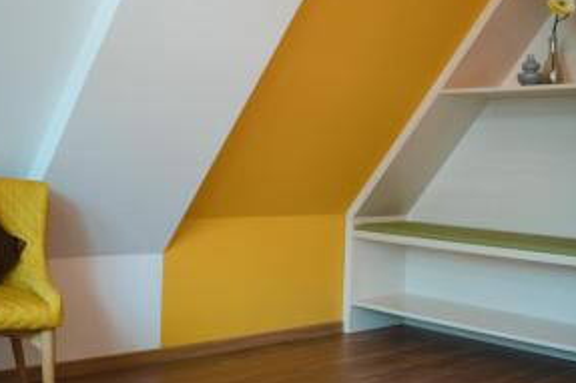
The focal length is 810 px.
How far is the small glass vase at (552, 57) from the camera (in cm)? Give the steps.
Edges: (551, 31), (555, 84)
True span ≈ 27.4 cm
Span in pixels = √((555 − 551)² + (84 − 31)²) = 53 px
Depth = focal length × true span ÷ span in pixels = 810 × 27.4 ÷ 53 = 418.8 cm
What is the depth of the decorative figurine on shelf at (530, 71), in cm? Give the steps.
Edges: (529, 53), (529, 85)
True span ≈ 16.5 cm
Span in pixels = 85 − 53 = 32 px
Depth = focal length × true span ÷ span in pixels = 810 × 16.5 ÷ 32 = 417.7 cm
